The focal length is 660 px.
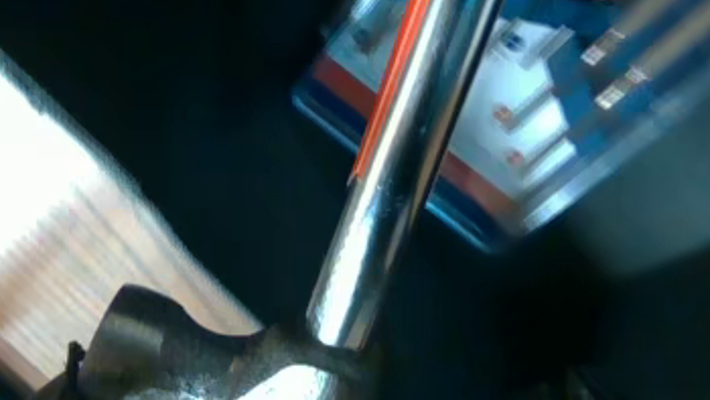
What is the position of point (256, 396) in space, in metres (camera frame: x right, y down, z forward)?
(-0.013, 0.026, 0.086)

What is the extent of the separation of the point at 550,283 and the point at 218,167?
113 millimetres

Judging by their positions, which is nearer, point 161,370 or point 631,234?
point 161,370

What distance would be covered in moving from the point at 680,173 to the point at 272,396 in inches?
5.24

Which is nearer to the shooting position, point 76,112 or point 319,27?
point 76,112

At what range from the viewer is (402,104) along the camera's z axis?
7.9 centimetres

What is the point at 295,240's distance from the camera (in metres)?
0.146

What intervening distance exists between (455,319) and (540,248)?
33 millimetres

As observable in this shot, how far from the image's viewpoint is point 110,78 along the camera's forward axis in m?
0.121

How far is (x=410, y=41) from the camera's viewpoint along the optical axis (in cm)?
7.7

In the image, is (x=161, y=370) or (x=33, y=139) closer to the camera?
(x=161, y=370)

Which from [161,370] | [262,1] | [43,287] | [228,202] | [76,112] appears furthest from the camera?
[43,287]

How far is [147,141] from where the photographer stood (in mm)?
121

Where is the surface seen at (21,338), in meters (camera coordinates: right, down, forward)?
(-0.140, 0.058, 0.269)

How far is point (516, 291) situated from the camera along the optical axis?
0.204 meters

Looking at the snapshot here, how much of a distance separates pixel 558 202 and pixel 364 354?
11.2cm

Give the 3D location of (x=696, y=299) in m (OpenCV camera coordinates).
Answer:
(0.089, 0.026, 0.175)

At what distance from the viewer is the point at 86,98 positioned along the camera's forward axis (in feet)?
0.370

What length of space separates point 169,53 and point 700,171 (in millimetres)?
135

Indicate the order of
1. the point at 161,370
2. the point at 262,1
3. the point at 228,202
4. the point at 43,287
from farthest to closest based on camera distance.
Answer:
the point at 43,287, the point at 262,1, the point at 228,202, the point at 161,370

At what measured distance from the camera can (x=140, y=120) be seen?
4.80 inches

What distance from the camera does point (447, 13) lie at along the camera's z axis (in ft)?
0.245

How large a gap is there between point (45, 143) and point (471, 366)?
5.88 inches
